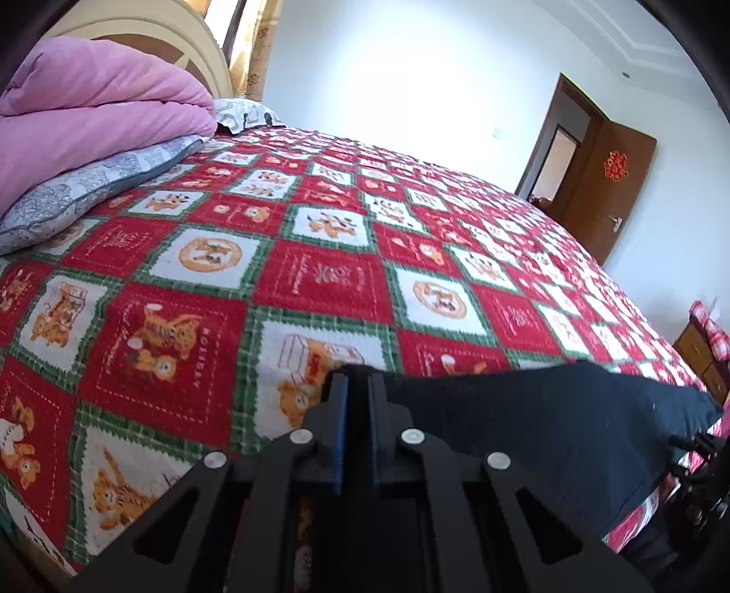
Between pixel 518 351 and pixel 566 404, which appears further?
pixel 518 351

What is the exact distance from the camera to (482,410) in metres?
0.132

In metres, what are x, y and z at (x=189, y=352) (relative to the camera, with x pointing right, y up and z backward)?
(-0.092, -0.023, -0.132)

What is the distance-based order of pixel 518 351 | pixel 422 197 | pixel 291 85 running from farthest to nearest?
pixel 291 85 → pixel 422 197 → pixel 518 351

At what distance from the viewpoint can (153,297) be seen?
0.147 meters

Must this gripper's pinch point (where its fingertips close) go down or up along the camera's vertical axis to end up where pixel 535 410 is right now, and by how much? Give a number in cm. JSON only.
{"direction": "down", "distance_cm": 2.8}

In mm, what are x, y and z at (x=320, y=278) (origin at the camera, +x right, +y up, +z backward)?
(-27, 25, -209)

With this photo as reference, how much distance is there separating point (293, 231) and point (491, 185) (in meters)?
1.551

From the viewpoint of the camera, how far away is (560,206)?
8.016ft

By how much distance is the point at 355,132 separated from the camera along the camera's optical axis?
6.302 feet

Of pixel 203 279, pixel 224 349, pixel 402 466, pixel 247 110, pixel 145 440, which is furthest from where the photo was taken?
pixel 247 110

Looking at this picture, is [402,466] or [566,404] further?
[566,404]

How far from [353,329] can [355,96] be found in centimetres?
228.9

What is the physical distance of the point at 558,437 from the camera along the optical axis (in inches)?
5.19

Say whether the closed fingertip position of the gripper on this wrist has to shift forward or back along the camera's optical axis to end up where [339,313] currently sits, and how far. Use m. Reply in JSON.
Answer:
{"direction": "forward", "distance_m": 0.054}

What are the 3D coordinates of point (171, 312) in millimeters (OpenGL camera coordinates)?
(-113, -1, -144)

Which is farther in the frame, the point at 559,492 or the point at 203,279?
the point at 203,279

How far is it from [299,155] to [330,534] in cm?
63.8

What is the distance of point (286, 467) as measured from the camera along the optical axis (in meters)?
0.062

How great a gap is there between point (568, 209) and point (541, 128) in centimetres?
101.6

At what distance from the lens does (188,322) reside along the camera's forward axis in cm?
14.4

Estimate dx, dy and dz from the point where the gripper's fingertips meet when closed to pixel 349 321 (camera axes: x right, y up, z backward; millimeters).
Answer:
(-4, 28, -51)

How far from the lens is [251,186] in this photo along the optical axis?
0.338 m

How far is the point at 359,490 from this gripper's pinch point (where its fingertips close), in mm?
51

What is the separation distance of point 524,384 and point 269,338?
165 millimetres

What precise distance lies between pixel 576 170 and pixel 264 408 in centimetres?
365.3

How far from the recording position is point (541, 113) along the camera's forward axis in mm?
1701
